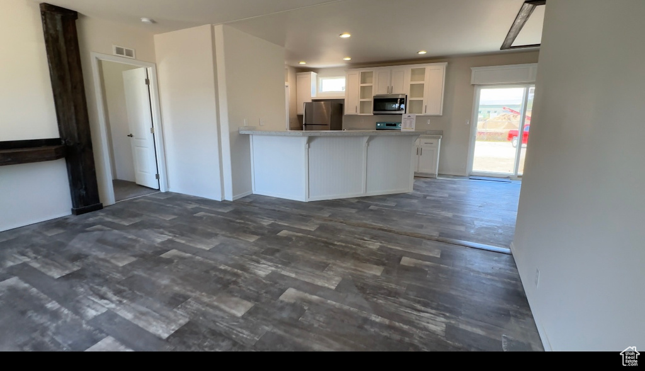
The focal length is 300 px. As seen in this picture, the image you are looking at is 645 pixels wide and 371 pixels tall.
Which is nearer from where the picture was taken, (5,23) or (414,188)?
(5,23)

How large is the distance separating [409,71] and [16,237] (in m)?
7.09

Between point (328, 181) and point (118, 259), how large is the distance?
2.91 meters

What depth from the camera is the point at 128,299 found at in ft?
7.11

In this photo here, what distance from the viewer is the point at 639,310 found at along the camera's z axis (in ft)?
3.10

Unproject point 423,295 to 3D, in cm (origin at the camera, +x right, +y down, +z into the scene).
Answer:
(76, 82, 222)

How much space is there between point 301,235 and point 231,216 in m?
1.19

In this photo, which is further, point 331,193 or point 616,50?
point 331,193

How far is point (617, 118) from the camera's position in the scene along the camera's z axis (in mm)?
1187

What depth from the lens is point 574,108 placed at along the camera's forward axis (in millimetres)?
1656

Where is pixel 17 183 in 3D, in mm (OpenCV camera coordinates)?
(-3665, -23, 3547)

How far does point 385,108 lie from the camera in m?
6.90

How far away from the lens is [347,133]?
174 inches

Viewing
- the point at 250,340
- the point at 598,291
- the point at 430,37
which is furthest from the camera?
the point at 430,37

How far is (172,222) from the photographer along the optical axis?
3.75 meters

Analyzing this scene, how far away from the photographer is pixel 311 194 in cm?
468

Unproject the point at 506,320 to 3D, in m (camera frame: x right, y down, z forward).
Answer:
(1.21, 0.89, 1.93)

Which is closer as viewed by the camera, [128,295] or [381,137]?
[128,295]

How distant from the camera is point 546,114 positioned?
2176 millimetres

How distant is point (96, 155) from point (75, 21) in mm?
1736

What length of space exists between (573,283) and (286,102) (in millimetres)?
6850

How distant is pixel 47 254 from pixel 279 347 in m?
2.70

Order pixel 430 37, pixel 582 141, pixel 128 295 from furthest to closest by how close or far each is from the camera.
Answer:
1. pixel 430 37
2. pixel 128 295
3. pixel 582 141
